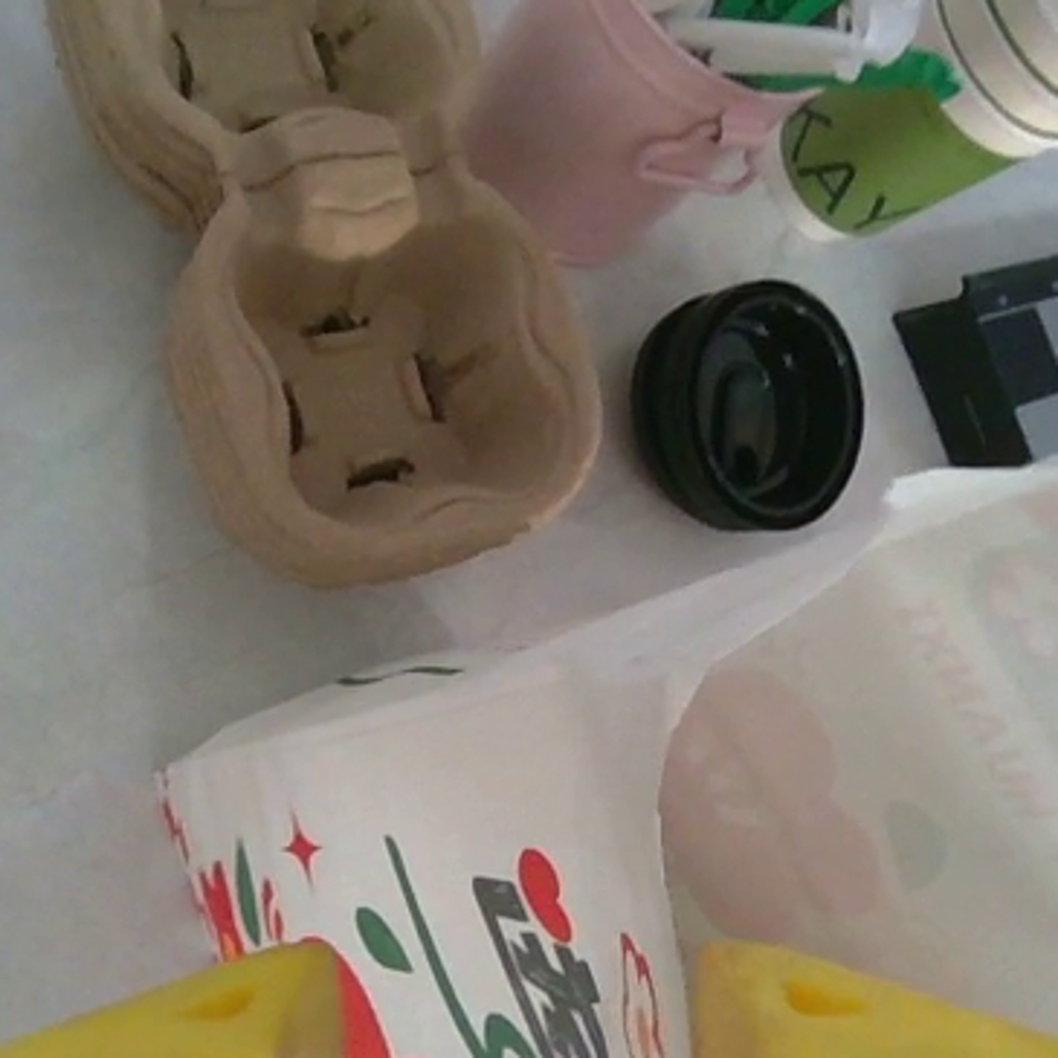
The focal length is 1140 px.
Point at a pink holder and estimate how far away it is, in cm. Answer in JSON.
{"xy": [595, 126], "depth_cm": 36.5}
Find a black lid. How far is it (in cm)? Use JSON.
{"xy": [743, 381], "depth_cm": 42.2}
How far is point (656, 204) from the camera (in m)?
0.397
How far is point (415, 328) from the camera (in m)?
0.345
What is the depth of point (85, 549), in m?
0.334
